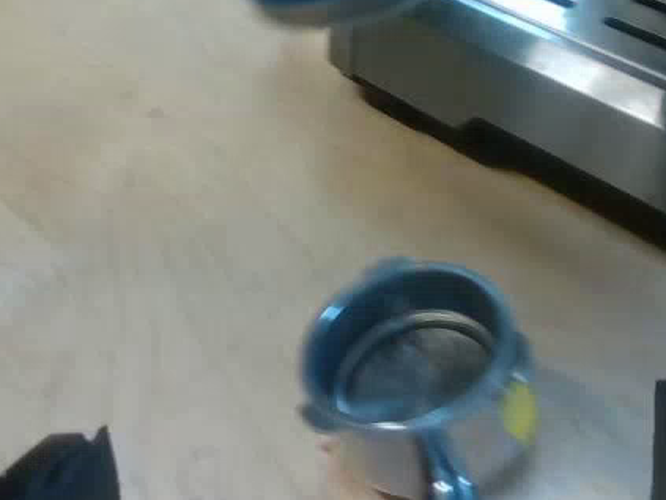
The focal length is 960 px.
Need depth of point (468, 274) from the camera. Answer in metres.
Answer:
0.268
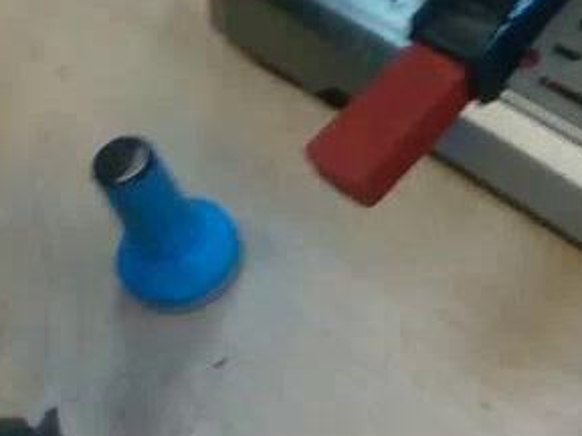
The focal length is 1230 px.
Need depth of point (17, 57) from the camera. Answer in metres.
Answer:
0.606
